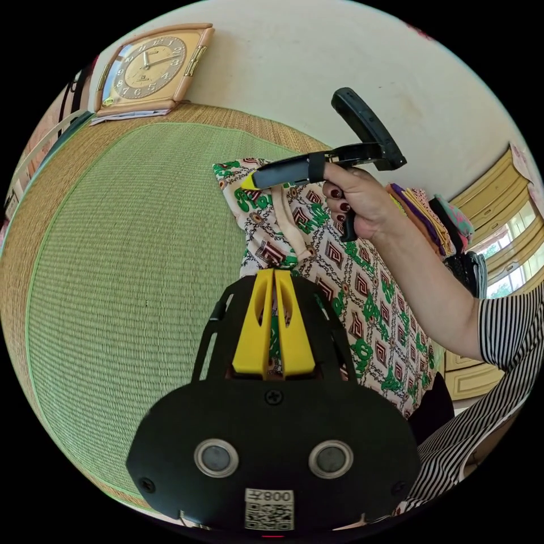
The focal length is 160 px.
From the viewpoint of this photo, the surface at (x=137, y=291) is 10.6 centimeters away.
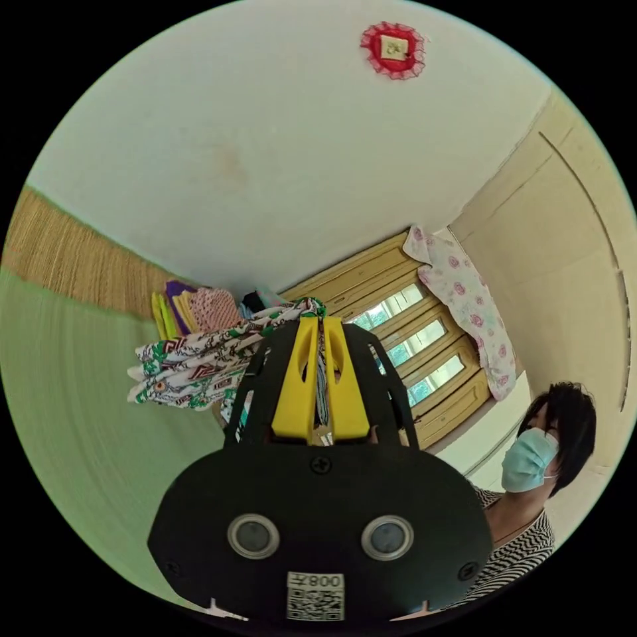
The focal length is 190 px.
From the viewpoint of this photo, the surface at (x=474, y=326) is 141.3 centimeters away.
